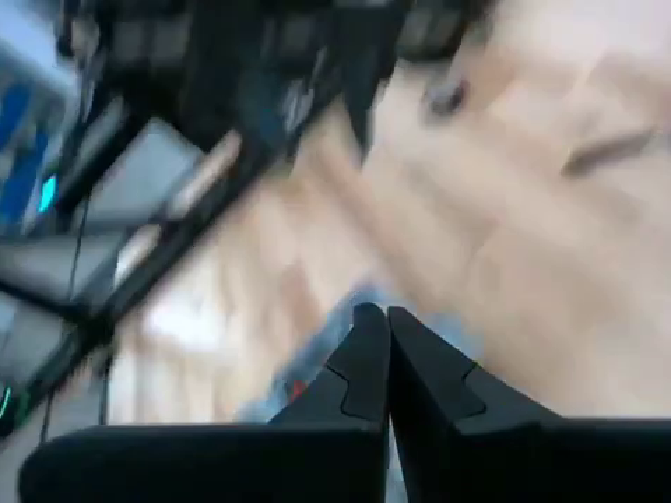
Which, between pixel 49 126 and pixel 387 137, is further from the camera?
pixel 49 126

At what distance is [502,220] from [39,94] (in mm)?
5527

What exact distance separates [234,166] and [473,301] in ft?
1.417

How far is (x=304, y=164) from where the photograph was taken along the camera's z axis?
0.558 meters

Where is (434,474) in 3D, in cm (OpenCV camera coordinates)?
(1.5, 3.4, 6.8)

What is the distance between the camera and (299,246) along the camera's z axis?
0.475m

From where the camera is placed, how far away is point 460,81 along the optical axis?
0.422 m

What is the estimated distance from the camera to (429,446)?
0.228ft

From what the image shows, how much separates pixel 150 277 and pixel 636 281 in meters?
0.586

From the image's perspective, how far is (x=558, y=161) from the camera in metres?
0.321

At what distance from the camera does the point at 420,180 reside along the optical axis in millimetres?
406

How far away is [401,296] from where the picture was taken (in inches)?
13.92

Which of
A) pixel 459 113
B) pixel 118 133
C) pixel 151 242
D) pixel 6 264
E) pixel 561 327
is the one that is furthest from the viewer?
pixel 118 133

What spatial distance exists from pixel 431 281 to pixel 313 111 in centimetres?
33.4

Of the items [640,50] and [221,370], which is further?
[221,370]

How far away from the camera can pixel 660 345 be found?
0.741 ft

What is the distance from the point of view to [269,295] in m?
0.467

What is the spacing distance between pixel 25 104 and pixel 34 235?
16.642 feet

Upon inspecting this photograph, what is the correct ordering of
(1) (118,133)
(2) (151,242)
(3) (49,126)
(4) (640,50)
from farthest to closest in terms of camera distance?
1. (3) (49,126)
2. (1) (118,133)
3. (2) (151,242)
4. (4) (640,50)

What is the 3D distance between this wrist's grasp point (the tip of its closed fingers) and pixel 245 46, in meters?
0.148

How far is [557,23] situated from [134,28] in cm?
35.5

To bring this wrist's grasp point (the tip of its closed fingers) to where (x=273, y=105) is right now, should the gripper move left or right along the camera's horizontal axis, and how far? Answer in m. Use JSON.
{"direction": "left", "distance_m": 0.039}

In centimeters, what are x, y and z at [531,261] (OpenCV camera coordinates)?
(12.9, 0.7, 29.6)

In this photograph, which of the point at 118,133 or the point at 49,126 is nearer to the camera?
the point at 118,133

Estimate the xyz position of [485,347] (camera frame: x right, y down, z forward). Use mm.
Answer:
(96, 61, 288)

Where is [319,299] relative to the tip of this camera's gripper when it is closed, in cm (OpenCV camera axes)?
(-2.7, 2.5, 30.4)

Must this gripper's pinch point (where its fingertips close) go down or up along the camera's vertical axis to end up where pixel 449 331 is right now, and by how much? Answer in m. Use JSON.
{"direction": "down", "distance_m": 0.036}
